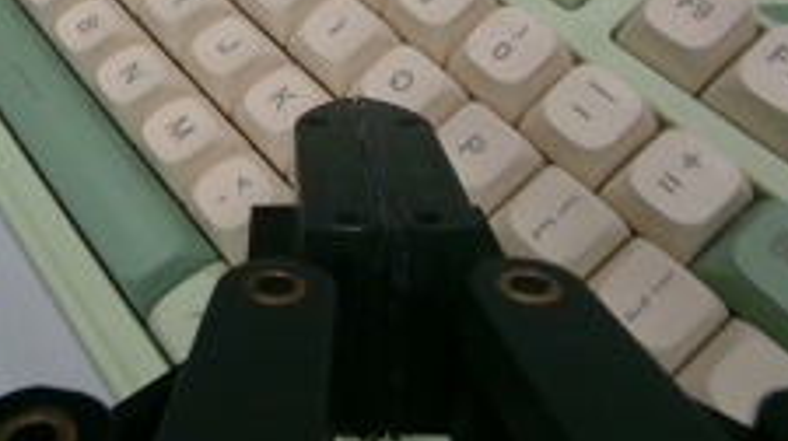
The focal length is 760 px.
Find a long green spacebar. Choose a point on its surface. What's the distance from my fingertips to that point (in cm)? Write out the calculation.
Where the fingertips would meet: pixel (349, 156), depth ≈ 11.2 cm
Long green spacebar: pixel (138, 229), depth ≈ 14.2 cm
Forward = object depth - fingertip depth = 14.2 - 11.2 = 3.0 cm
Right of the fingertips ≈ -3.7 cm
Down from the fingertips ≈ 1.5 cm
Total distance = sqrt(forward^2 + right^2 + down^2) = sqrt(3.0^2 + (-3.7)^2 + 1.5^2) = 5.0 cm
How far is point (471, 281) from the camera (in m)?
0.07
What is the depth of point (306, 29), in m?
0.16
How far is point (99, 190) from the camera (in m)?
0.15
